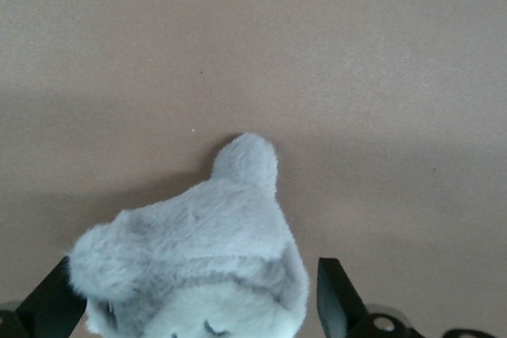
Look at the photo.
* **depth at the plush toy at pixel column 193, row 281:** 13 centimeters
